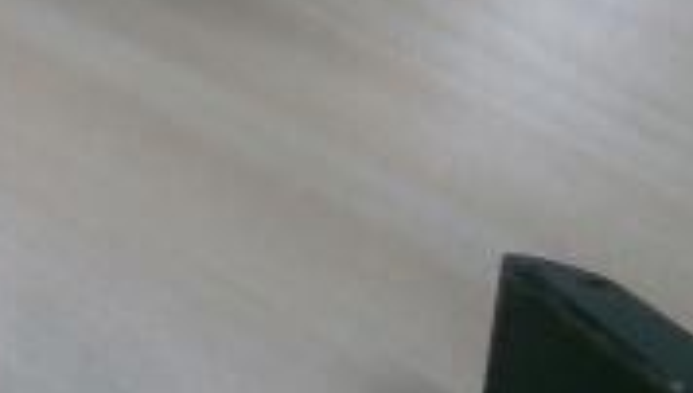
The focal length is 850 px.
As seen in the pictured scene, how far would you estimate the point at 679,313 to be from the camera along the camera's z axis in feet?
0.455

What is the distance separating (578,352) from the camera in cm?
8.3

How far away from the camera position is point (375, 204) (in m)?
0.141

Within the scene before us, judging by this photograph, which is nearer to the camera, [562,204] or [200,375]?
[200,375]

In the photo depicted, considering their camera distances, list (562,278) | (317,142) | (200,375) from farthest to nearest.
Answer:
1. (317,142)
2. (200,375)
3. (562,278)

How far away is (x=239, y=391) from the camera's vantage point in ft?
0.390

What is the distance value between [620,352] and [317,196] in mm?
69

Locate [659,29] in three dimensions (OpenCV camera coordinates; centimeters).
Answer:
(5.5, -3.0, 17.3)

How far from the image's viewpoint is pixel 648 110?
161 millimetres

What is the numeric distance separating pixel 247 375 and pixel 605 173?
70 mm

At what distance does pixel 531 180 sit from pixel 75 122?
7.6 cm

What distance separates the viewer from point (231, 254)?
5.16 inches

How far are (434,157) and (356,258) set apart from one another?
0.024 m

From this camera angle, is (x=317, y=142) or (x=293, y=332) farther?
(x=317, y=142)

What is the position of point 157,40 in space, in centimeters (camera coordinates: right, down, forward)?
(-3.5, -2.9, 15.3)

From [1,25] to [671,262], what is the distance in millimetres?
120

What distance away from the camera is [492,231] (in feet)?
0.464

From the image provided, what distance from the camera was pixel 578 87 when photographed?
0.161m

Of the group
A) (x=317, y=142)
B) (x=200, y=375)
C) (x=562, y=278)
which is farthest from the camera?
(x=317, y=142)

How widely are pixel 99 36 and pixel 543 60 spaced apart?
80mm

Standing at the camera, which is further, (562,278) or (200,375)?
(200,375)

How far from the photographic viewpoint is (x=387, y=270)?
0.134 meters

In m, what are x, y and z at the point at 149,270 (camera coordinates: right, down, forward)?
(-0.030, 0.011, 0.127)
